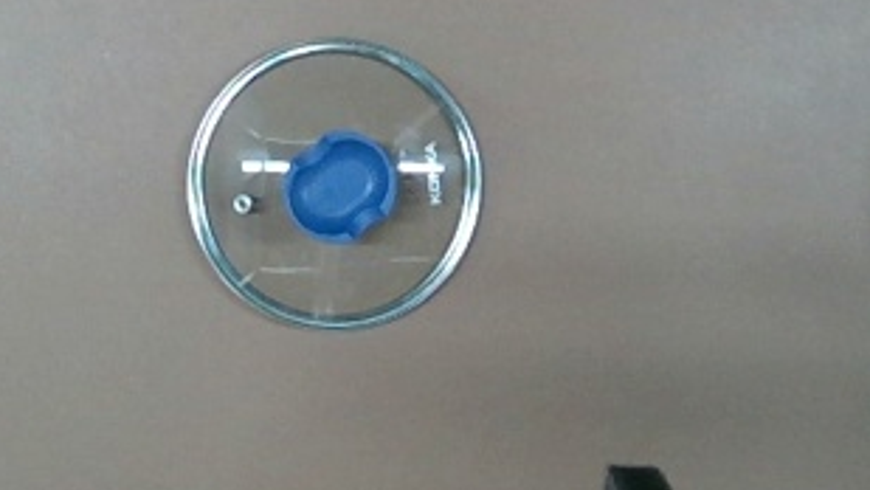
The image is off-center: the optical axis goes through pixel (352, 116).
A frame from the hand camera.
1. In centimetres, what is the displacement from the camera's optical center to the blue knob? Use the axes x forward, y left, z up.
(59.8, 0.7, -3.9)
